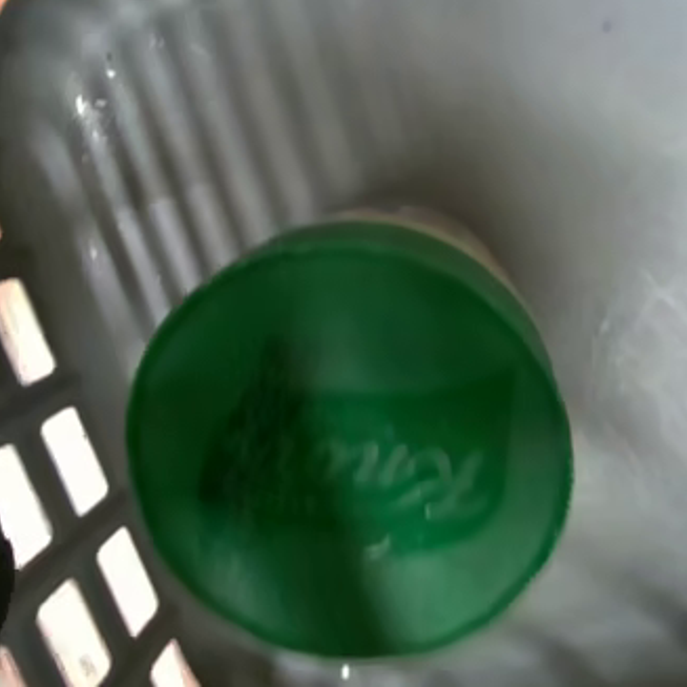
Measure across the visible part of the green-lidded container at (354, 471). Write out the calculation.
Physical size ~ 6.3 cm
Edges: (144, 516), (551, 374)
Size in the image = sqrt((551 - 144)**2 + (516 - 374)**2) = 431 px
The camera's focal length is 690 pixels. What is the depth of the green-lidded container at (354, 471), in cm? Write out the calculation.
Distance = focal length * physical size / size in the image = 690 * 6.3 / 431 = 10.1 cm
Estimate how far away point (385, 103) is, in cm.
16.7
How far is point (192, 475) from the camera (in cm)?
10.0
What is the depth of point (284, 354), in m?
0.094
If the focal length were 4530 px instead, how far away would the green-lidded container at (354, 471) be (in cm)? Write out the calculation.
Distance = focal length * physical size / size in the image = 4530 * 6.3 / 431 = 66.2 cm
